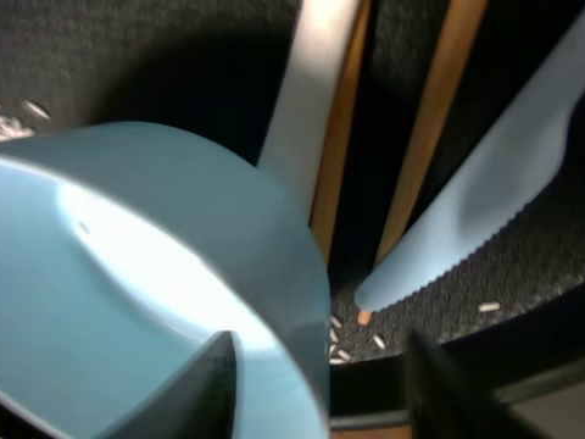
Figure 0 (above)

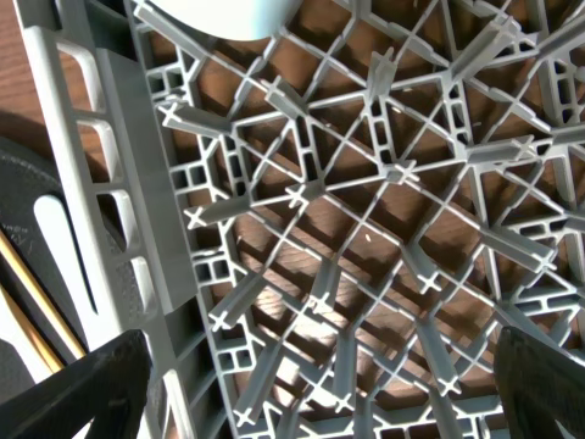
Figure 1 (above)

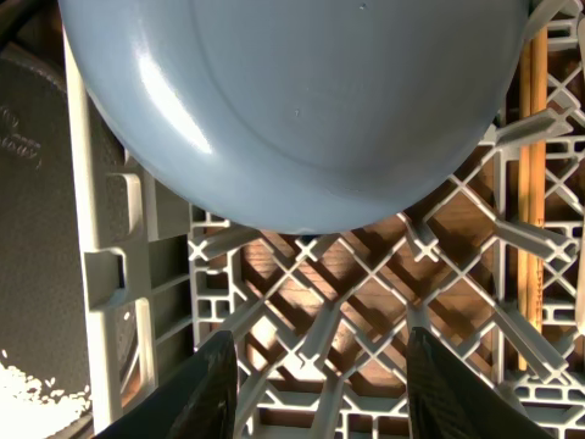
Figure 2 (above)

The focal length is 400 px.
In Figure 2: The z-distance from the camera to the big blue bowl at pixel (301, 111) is 0.14 m.
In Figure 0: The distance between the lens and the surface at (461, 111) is 0.10 m.
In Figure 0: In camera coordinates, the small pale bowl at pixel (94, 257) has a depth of 0.15 m.
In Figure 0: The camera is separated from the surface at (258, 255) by 0.09 m.
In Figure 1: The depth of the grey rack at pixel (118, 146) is 0.23 m.
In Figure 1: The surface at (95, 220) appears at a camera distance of 0.20 m.
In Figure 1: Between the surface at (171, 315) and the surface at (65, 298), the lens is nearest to the surface at (171, 315).
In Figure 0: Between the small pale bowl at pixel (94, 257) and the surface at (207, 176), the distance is 0.08 m.
